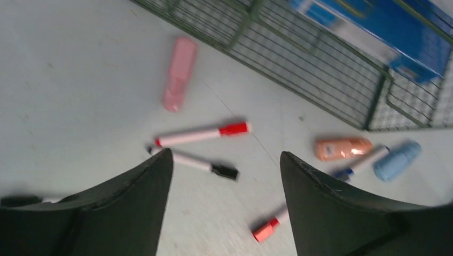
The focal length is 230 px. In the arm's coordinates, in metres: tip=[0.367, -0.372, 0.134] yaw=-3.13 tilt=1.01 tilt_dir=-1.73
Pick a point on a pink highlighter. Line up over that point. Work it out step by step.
Pink highlighter: pixel (186, 47)
Where the gripper would land: (200, 154)
Gap right in the picture ≈ -0.019 m
Gap up in the picture ≈ 0.119 m
Picture right, in the arm's axes = (cos(yaw), sin(yaw)) = (cos(-3.13), sin(-3.13)) = (-1.000, -0.012)
Picture up, in the arm's axes = (-sin(yaw), cos(yaw)) = (0.012, -1.000)
Move = gap right · picture right + gap up · picture up = -0.019 · (-1.000, -0.012) + 0.119 · (0.012, -1.000) = (0.020, -0.119) m
Goal = tip + move = (0.367, -0.372) + (0.020, -0.119) = (0.387, -0.491) m
Length of the move = √(0.020² + (-0.119)²) = 0.121 m
Lined up already (within 0.02 m)? 0.121 ≥ 0.02, so no
